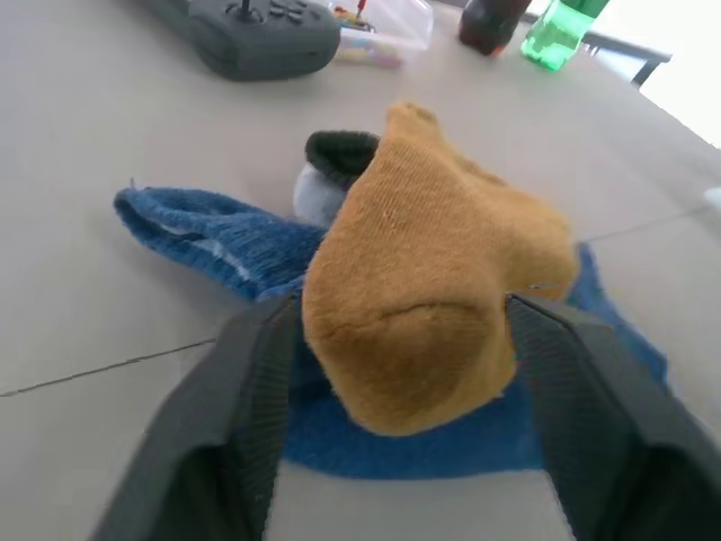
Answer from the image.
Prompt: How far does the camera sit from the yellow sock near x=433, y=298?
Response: 0.107 metres

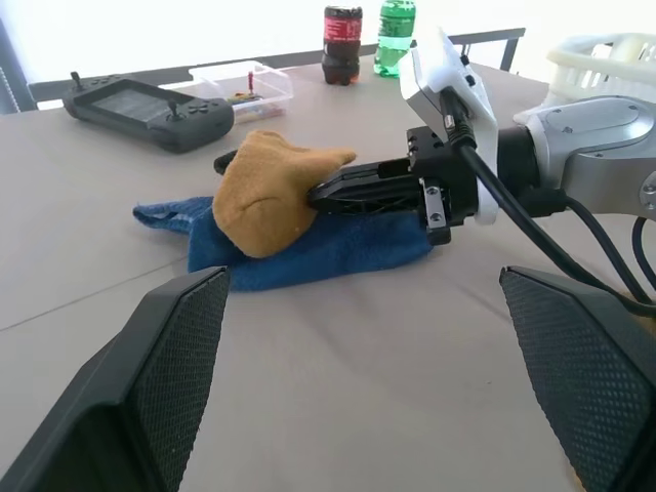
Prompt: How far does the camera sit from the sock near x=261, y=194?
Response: 0.249 metres

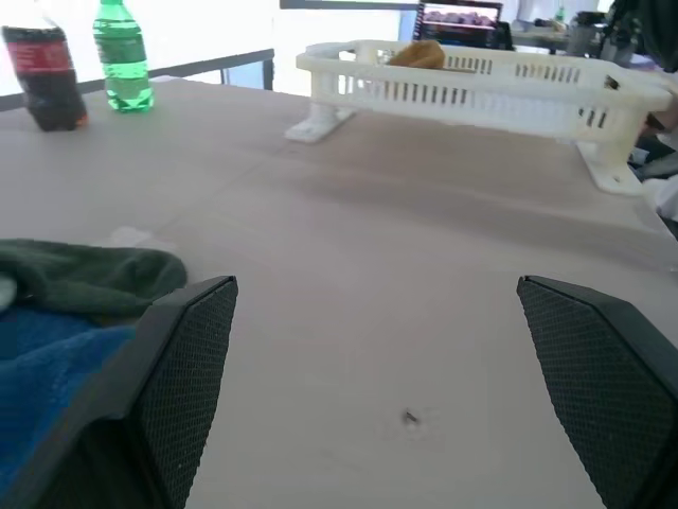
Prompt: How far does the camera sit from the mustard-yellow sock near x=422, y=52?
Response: 0.523 metres

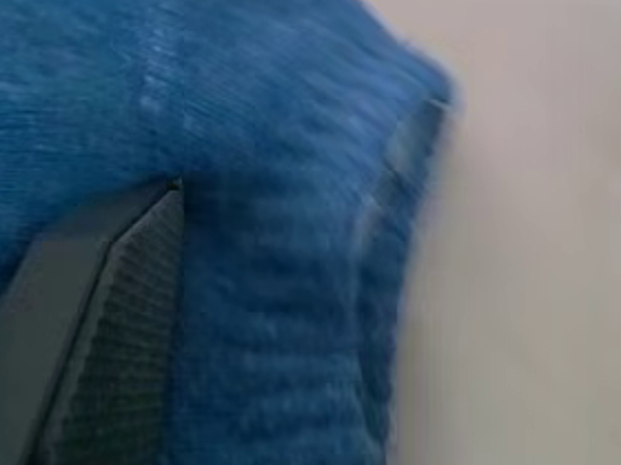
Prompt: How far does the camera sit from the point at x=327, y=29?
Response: 0.128 metres

